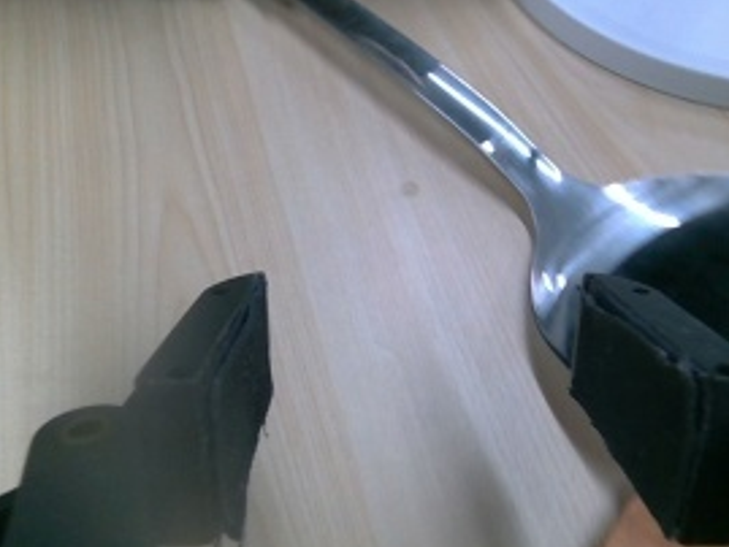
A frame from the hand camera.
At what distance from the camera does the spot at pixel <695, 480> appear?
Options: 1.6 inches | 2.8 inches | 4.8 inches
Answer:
2.8 inches
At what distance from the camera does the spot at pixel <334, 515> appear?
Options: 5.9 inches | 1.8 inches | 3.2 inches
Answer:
5.9 inches
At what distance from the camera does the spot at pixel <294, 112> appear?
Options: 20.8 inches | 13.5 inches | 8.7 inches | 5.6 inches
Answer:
8.7 inches
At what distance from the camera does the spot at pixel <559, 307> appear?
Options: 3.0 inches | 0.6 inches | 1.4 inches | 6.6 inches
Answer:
6.6 inches
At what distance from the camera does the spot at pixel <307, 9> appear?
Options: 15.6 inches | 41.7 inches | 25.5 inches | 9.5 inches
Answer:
9.5 inches
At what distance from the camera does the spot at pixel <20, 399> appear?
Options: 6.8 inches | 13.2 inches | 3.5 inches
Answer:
6.8 inches
